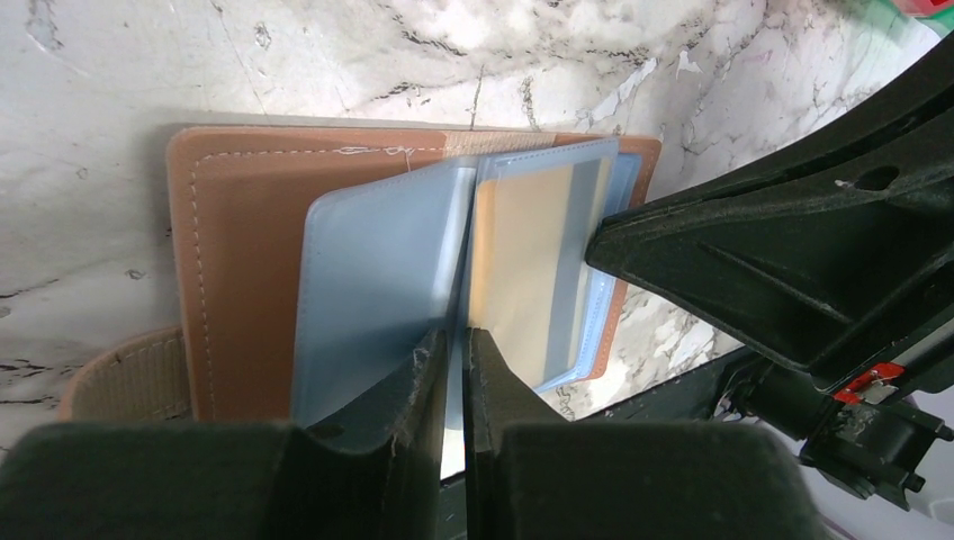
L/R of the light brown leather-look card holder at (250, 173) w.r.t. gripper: left
